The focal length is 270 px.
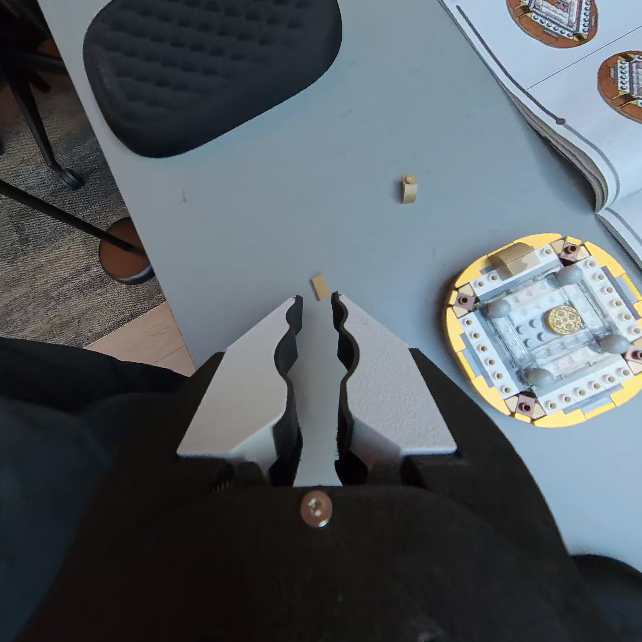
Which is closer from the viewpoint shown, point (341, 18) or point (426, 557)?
point (426, 557)

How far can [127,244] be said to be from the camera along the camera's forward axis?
0.91 metres

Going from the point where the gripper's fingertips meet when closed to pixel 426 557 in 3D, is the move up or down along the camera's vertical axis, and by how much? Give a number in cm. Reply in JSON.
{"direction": "down", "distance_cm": 5.2}

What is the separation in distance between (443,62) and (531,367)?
211 mm

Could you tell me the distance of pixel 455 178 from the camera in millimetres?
178

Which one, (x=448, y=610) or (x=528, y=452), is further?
(x=528, y=452)

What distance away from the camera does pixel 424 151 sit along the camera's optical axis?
0.597 feet

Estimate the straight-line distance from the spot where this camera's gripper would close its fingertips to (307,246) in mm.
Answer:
49

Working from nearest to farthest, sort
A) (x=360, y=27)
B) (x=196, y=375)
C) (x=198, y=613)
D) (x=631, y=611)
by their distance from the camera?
(x=198, y=613), (x=196, y=375), (x=631, y=611), (x=360, y=27)

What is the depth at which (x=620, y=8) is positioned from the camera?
0.581ft

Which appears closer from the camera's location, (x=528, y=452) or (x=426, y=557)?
(x=426, y=557)

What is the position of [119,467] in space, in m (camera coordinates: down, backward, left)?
(0.033, -0.061, 0.046)

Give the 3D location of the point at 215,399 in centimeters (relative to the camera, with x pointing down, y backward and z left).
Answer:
(2.2, -7.7, 3.0)

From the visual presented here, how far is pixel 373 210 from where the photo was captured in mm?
181

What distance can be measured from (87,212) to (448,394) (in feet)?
4.45

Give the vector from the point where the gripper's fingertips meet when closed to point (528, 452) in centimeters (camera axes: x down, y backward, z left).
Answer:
(8.9, -0.3, -12.2)

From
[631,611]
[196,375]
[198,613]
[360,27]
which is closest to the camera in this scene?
[198,613]

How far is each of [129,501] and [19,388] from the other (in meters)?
0.32

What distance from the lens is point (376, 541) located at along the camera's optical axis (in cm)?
4.6

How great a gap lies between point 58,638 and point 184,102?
0.25 m

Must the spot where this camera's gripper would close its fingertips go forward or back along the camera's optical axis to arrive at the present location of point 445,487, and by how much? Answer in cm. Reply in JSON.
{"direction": "back", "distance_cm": 9.7}

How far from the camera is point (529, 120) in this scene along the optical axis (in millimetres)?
176

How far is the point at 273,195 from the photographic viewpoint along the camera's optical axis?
0.19 m

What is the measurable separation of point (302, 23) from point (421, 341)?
0.738 feet

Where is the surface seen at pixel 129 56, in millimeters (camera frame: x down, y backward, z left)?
(-187, -190, 135)

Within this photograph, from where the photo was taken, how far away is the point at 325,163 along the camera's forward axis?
18.8 centimetres

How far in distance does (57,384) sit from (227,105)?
334 millimetres
